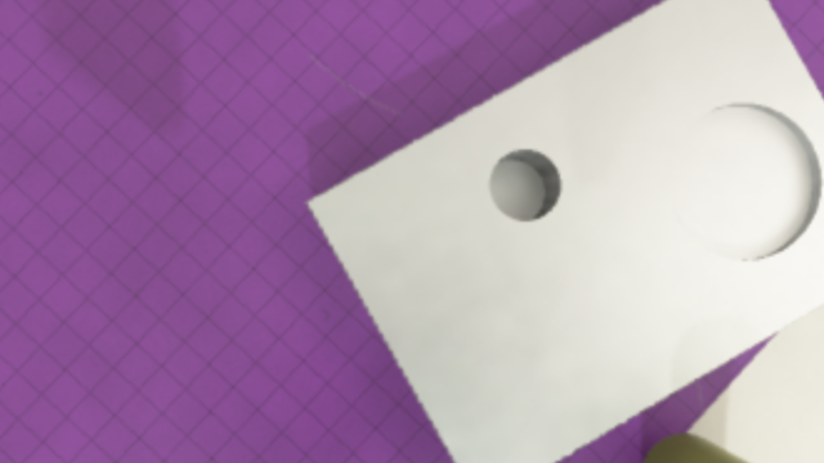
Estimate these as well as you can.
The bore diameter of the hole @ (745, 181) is 38 mm.
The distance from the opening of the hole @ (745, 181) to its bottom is 3 mm.
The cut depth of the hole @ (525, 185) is 15 mm.
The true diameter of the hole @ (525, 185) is 17 mm.
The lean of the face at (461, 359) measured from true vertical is 90 deg.
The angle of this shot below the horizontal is 86 deg.
